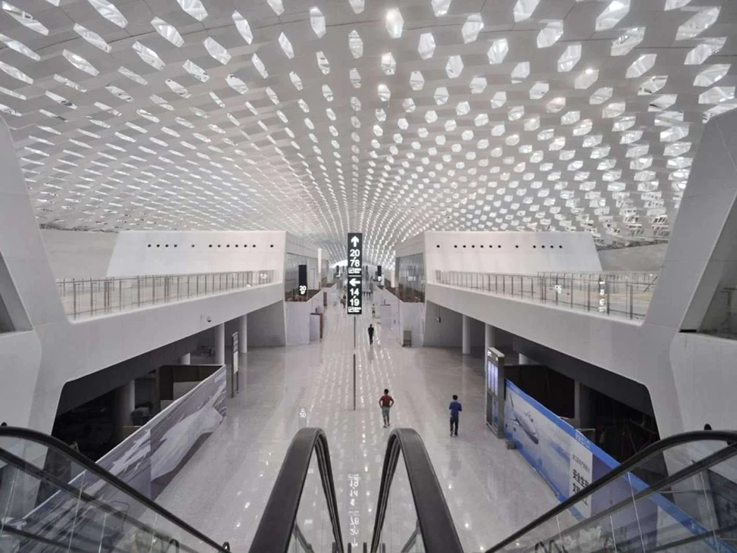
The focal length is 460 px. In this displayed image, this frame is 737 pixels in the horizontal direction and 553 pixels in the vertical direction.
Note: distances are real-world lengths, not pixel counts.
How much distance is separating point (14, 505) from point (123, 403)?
32.0ft

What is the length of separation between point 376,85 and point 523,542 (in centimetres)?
1566

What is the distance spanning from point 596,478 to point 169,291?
908 cm

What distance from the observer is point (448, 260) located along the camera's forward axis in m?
28.0

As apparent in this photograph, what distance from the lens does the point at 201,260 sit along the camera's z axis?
29021 millimetres

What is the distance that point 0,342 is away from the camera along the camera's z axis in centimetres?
488

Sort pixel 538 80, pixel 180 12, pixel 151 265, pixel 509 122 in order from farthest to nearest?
pixel 151 265, pixel 509 122, pixel 538 80, pixel 180 12

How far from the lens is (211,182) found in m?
31.5

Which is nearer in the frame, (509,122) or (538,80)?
(538,80)

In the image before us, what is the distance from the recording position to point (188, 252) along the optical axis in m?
29.1

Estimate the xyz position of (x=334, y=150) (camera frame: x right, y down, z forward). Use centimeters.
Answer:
(-194, -713, 2570)

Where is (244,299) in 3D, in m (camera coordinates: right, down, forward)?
(-4.50, 0.84, 16.38)

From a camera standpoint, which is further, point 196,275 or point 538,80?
point 538,80

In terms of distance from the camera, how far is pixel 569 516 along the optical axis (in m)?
3.62

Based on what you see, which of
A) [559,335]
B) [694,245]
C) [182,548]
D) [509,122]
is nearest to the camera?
[182,548]

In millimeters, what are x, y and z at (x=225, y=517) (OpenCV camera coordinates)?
(-2315, 3888, 7271)

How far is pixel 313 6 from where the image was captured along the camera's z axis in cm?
1111

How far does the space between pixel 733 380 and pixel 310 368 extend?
1493cm

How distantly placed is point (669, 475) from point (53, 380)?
666cm

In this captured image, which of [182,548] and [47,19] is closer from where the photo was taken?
[182,548]

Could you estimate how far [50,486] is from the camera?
2.78m

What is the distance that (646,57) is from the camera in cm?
1387

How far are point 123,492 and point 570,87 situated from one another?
694 inches
